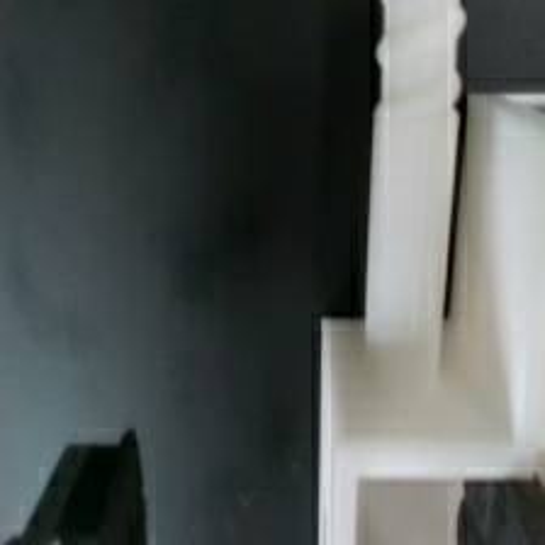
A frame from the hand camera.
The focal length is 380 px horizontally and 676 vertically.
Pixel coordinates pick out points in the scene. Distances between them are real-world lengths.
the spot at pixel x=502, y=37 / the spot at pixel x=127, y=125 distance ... 3.2 inches
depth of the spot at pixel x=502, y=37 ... 3.2 inches
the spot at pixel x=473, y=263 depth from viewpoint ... 3.4 inches
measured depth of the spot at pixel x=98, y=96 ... 3.4 inches
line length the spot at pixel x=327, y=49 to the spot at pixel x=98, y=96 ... 2.0 inches
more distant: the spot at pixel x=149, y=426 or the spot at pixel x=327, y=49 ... the spot at pixel x=149, y=426
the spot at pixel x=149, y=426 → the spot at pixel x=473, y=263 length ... 3.3 inches
